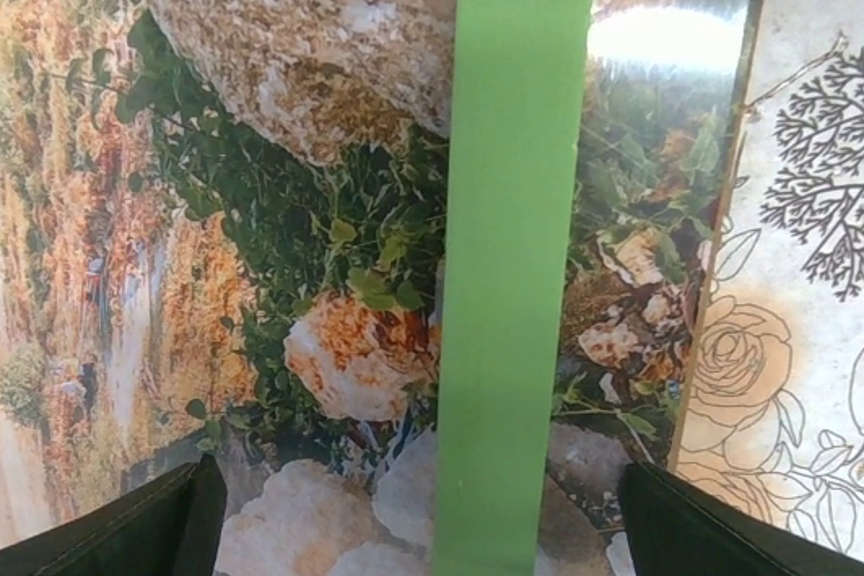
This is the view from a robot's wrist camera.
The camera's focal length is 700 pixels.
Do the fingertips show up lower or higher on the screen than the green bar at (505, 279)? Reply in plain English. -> The fingertips are lower in the frame.
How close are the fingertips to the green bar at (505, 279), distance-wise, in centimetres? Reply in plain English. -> The gap is 4.8 cm.
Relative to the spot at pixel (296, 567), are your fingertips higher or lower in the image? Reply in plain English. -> The fingertips are higher in the image.
